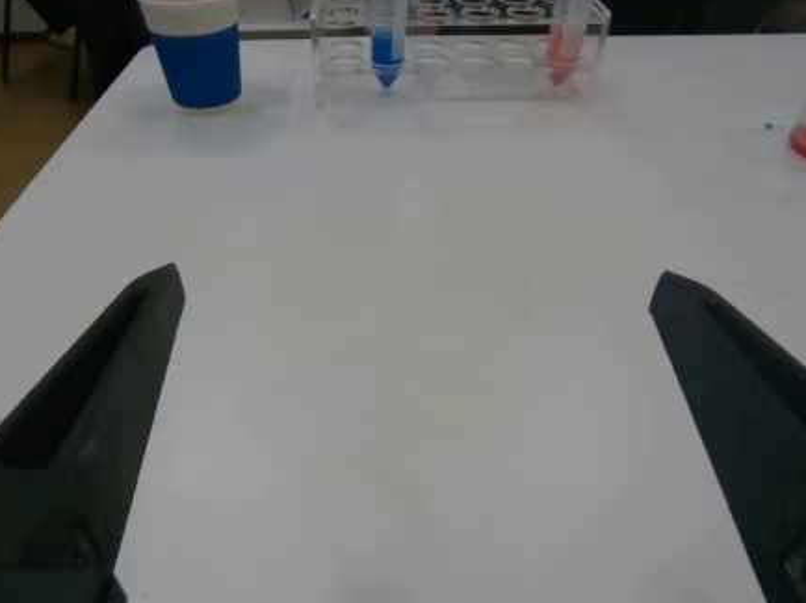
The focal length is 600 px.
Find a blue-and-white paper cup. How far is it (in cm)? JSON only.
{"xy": [208, 65], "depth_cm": 47.4}
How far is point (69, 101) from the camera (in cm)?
225.9
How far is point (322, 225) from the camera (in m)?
0.385
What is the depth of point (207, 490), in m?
0.248
